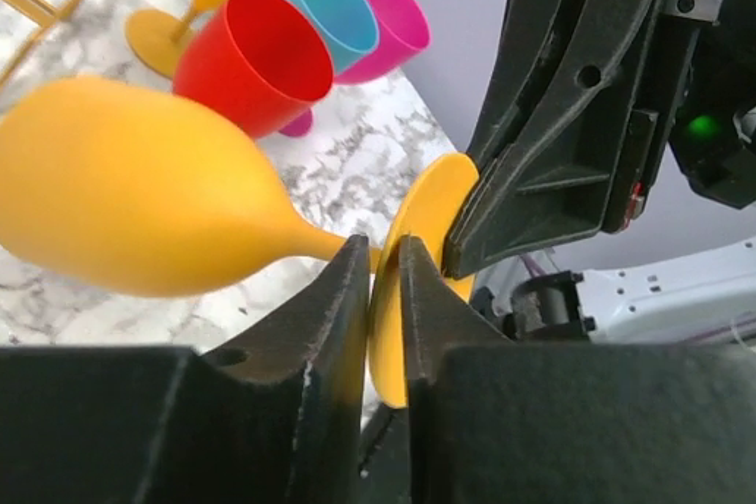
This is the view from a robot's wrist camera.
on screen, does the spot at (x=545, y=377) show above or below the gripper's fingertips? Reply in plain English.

The spot at (x=545, y=377) appears below the gripper's fingertips in the shot.

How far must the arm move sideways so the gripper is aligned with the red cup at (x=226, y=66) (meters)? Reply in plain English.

0.098 m left.

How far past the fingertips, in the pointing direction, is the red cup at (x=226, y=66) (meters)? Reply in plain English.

0.174 m in the pointing direction.

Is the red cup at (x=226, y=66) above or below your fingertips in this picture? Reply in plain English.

In the picture, the red cup at (x=226, y=66) is above the fingertips.

